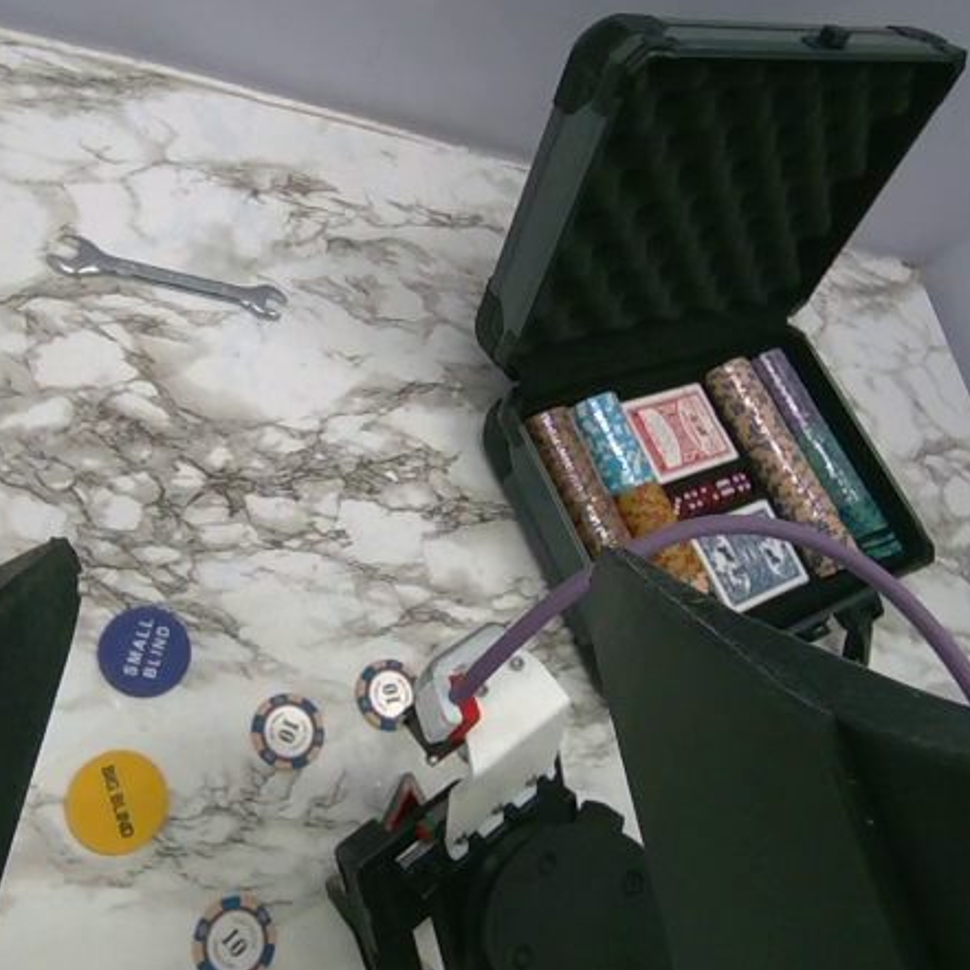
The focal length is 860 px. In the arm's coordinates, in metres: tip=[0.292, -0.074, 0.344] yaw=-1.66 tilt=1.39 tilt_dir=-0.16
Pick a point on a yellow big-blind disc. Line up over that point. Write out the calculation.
Yellow big-blind disc: at (115, 801)
Going straight down, the gripper lands at: (107, 803)
Error right in the image ≈ 0.003 m
Error up in the image ≈ 0.001 m
Image right, in the arm's axes = (cos(yaw), sin(yaw)) = (cos(-1.66), sin(-1.66)) = (-0.089, -0.996)
Image up, in the arm's axes = (-sin(yaw), cos(yaw)) = (0.996, -0.089)
Move = error right * image right + error up * image up = 0.003 * (-0.089, -0.996) + 0.001 * (0.996, -0.089) = (0.001, -0.003) m
Target = tip + move = (0.292, -0.074) + (0.001, -0.003) = (0.293, -0.077) m
Distance to move = sqrt(0.001^2 + (-0.003)^2) = 0.003 m
Lined up before moving (within 0.02 m)? 0.003 < 0.02, so yes
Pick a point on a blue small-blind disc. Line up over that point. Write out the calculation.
Blue small-blind disc: at (144, 652)
Going straight down, the gripper lands at: (107, 803)
Error right in the image ≈ 0.007 m
Error up in the image ≈ 0.075 m
Image right, in the arm's axes = (cos(yaw), sin(yaw)) = (cos(-1.66), sin(-1.66)) = (-0.089, -0.996)
Image up, in the arm's axes = (-sin(yaw), cos(yaw)) = (0.996, -0.089)
Move = error right * image right + error up * image up = 0.007 * (-0.089, -0.996) + 0.075 * (0.996, -0.089) = (0.074, -0.014) m
Target = tip + move = (0.292, -0.074) + (0.074, -0.014) = (0.366, -0.088) m
Distance to move = sqrt(0.074^2 + (-0.014)^2) = 0.075 m
Lined up before moving (within 0.02 m)? 0.075 >= 0.02, so no
